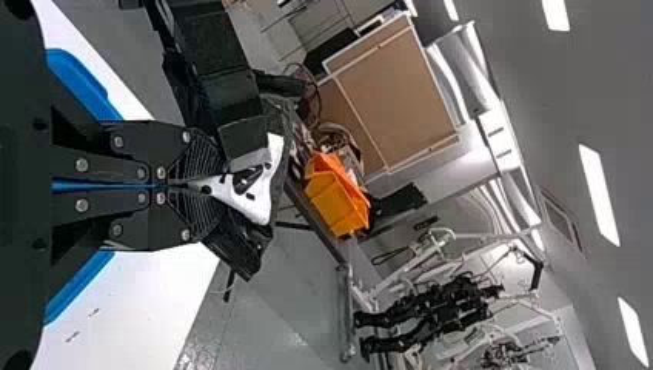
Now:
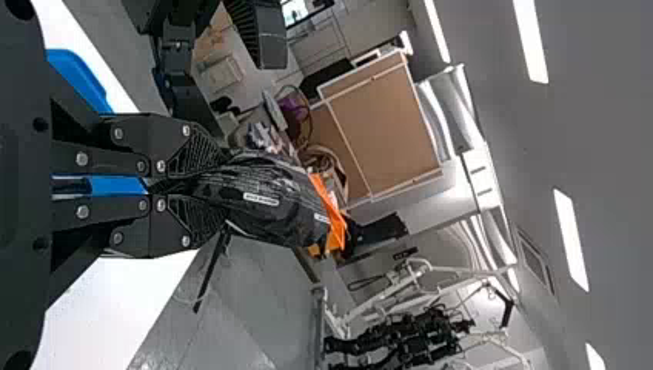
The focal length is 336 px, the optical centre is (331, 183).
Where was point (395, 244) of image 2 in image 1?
[414, 215]
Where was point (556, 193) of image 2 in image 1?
[582, 148]
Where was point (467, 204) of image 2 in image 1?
[486, 168]
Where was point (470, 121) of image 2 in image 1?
[484, 81]
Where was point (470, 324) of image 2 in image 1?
[499, 289]
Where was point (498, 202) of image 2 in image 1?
[518, 163]
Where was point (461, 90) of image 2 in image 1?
[472, 49]
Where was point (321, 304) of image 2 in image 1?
[347, 281]
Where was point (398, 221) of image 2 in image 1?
[415, 191]
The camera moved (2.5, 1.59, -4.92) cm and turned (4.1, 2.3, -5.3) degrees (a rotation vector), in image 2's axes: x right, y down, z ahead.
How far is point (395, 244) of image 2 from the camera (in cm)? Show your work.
In image 1: (414, 215)
Lens distortion: small
Without the rotation = (414, 215) rotated by (-4.1, -2.3, 5.3) degrees = (396, 246)
Disparity in y = 246 − 244 = 2 px, too small to triangulate
Depth by eye ≈ 500.7 cm
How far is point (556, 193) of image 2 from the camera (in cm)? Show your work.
In image 1: (582, 148)
Lens distortion: small
Without the rotation = (582, 148) rotated by (-4.1, -2.3, 5.3) degrees = (562, 195)
Disparity in x = 562 − 556 = 6 px, too small to triangulate
Depth by eye ≈ 337.2 cm
